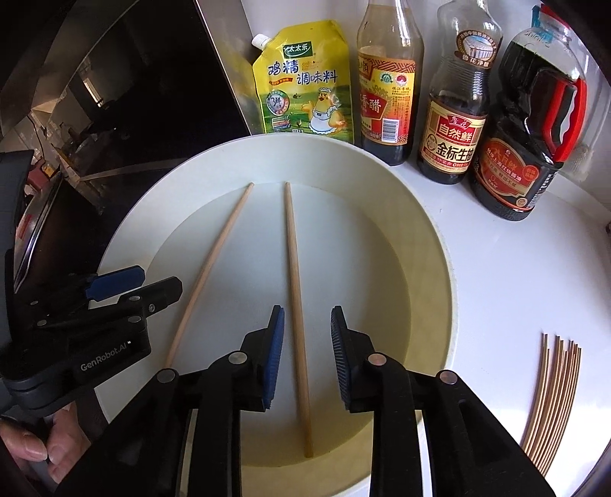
- Estimate the distance from the camera to pixel (443,90). No need to be exact.
- About 15 centimeters.
- What's the straight distance from pixel (222,160) over to pixel (288,273)? No need to be exact.
- About 13 centimeters.
- Pixel (222,160) — depth? No need to be exact.
- About 21 centimeters.
